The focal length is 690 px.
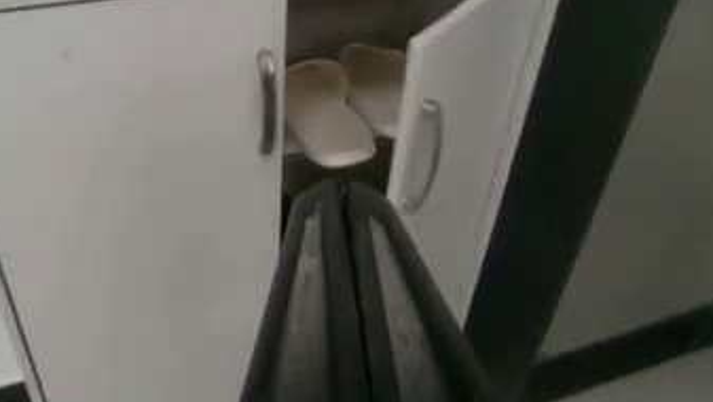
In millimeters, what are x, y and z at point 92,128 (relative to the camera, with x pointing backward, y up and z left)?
(-467, 51, 185)

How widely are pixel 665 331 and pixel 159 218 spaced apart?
860mm

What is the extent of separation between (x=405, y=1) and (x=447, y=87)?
0.284m

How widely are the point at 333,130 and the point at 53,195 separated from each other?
0.263 meters

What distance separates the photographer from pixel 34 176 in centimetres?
46.8

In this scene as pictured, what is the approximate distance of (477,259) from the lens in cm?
78.1

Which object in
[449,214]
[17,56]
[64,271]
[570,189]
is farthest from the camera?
[570,189]

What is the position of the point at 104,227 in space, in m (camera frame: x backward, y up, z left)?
(-0.518, -0.020, 0.196)

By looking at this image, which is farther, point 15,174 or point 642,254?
point 642,254

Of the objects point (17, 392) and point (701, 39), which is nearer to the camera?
point (701, 39)

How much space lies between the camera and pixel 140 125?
0.483 metres

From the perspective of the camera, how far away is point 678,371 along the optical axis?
1185mm

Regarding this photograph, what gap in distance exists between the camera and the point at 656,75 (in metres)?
0.721

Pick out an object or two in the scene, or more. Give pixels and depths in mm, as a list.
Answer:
- cabinet (119, 161): 492 mm

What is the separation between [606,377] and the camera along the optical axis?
1.104 metres

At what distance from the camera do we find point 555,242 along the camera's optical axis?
0.892 m

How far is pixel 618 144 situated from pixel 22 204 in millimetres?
596

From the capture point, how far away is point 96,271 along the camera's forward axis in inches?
21.21
